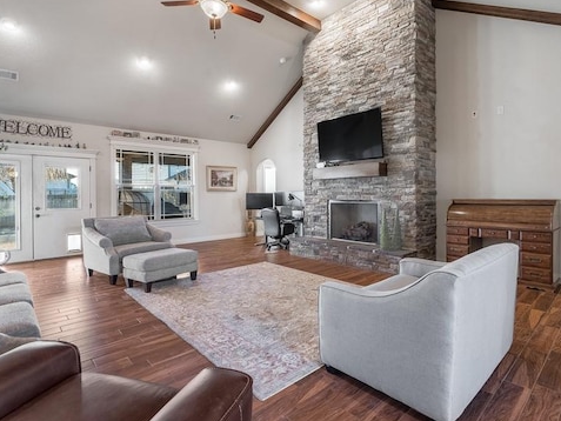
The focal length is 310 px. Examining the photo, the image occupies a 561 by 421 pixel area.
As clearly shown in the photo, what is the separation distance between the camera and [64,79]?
5730 mm

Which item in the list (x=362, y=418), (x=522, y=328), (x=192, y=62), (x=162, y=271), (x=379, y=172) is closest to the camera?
(x=362, y=418)

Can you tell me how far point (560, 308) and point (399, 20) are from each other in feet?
14.1

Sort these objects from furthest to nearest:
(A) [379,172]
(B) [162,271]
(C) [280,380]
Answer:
(A) [379,172] > (B) [162,271] > (C) [280,380]

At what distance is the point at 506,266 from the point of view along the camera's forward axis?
70.6 inches

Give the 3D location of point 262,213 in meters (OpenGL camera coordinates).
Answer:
(-0.34, -0.05, -6.63)

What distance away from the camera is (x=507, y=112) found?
4.01 m

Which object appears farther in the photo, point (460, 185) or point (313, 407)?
point (460, 185)

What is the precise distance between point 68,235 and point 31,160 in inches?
61.8

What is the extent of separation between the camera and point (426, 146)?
460 centimetres

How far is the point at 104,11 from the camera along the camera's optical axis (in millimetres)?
4793

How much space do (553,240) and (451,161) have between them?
1.71 metres

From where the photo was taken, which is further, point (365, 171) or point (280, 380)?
point (365, 171)

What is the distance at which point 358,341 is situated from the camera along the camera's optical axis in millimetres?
1843

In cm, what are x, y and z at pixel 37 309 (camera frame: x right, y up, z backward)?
(-253, -103, -355)

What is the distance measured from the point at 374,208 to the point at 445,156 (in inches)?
54.4

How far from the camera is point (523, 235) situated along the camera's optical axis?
3.61 m

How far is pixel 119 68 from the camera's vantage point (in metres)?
5.83

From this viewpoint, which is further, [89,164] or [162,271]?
[89,164]

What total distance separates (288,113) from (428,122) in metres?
4.05

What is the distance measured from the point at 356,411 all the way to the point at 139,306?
2.62m

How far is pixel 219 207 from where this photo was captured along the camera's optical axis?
8645 mm

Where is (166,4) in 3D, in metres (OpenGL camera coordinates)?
(-1.33, 2.45, -3.68)
